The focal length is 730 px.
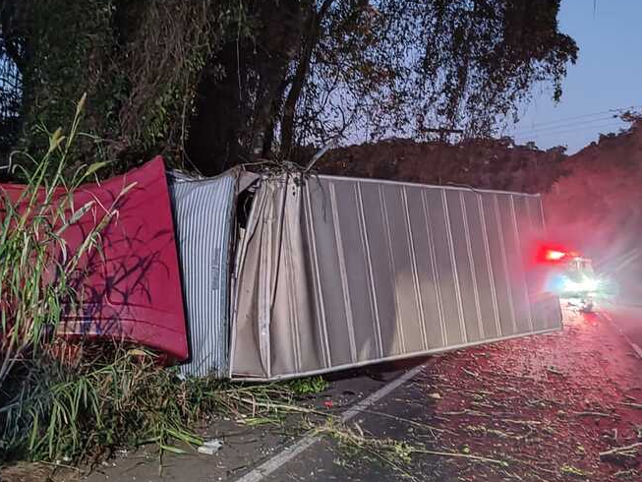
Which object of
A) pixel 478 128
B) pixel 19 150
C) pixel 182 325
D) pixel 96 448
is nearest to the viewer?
pixel 96 448

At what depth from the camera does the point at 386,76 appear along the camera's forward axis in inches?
553

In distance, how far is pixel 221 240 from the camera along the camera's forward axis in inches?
292

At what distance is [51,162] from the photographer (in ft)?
27.7

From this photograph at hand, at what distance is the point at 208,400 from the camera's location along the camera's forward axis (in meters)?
6.91

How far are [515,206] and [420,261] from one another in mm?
2812

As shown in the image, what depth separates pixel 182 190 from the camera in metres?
7.82

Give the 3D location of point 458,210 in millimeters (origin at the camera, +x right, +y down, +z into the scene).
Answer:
(1818, -400, 9775)

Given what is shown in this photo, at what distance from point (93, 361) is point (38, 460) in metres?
0.98

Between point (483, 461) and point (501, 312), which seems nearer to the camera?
point (483, 461)

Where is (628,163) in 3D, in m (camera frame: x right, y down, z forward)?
(21.45, -5.41, 52.02)

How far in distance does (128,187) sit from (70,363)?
155 centimetres

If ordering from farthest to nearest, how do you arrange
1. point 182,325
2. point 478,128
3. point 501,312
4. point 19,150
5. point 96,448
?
point 478,128 → point 501,312 → point 19,150 → point 182,325 → point 96,448

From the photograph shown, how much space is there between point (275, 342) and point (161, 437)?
1836 mm

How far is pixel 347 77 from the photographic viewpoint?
13.4 meters

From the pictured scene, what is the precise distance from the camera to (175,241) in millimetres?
7418

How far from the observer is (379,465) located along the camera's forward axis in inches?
224

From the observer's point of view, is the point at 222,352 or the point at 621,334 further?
the point at 621,334

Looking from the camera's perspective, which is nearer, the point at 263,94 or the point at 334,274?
the point at 334,274

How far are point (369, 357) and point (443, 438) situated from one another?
1.70 metres

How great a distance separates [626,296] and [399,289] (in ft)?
110

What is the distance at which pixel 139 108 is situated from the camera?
876 centimetres

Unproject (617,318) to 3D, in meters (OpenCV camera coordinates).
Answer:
(7.88, 2.05, 19.89)
